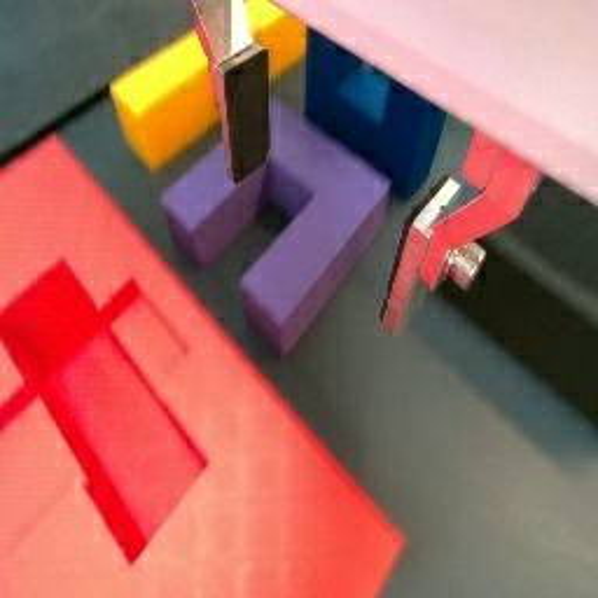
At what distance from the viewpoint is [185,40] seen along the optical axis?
0.28 metres

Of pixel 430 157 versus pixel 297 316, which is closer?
pixel 297 316

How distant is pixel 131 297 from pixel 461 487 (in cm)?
17.2

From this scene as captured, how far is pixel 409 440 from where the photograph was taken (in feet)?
0.62

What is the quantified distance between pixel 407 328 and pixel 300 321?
0.07 meters

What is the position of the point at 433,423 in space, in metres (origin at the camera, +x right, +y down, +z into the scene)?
(0.074, 0.048, 0.192)

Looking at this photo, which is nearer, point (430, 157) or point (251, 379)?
point (251, 379)

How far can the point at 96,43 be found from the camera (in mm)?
295

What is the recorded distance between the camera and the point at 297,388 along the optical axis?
19.9 centimetres

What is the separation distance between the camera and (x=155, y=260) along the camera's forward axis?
0.17m

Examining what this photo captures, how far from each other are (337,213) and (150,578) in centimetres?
15.9

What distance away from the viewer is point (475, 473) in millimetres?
181

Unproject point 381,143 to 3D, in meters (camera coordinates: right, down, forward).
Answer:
(0.061, -0.080, 0.246)

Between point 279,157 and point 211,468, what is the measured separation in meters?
0.15

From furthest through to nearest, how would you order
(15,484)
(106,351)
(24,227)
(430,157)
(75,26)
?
(75,26) > (430,157) > (106,351) > (24,227) > (15,484)

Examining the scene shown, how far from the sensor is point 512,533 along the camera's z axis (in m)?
0.17

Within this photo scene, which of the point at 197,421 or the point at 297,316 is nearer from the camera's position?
the point at 197,421

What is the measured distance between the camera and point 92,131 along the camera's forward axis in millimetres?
288

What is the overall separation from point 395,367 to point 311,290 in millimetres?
59

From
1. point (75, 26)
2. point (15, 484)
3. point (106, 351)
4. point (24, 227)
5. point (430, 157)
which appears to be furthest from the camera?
point (75, 26)

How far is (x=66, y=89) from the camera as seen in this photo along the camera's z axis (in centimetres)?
28.6

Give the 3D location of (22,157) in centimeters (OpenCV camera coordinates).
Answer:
(-20.5, -8.2, 27.6)

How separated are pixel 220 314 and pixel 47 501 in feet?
0.36
